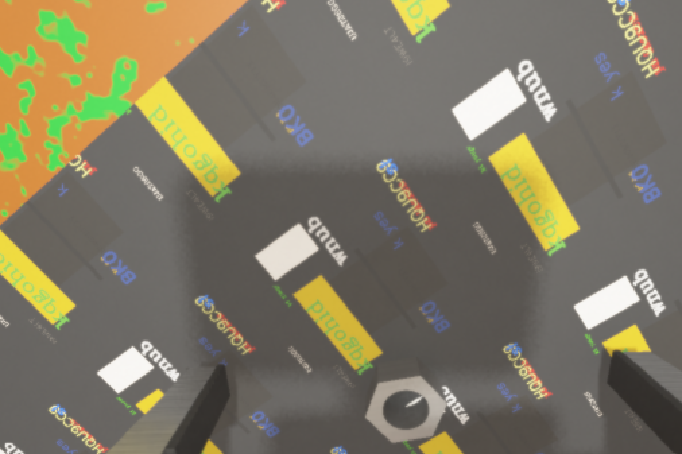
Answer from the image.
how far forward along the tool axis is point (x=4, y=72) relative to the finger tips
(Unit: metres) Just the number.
0.039
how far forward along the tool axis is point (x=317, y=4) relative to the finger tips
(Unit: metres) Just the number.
0.007
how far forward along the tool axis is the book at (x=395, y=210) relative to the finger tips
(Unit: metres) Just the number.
0.006
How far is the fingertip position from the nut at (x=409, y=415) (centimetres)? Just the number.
1.2
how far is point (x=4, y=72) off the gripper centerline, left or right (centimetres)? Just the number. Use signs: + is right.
-10.7
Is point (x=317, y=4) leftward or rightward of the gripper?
left
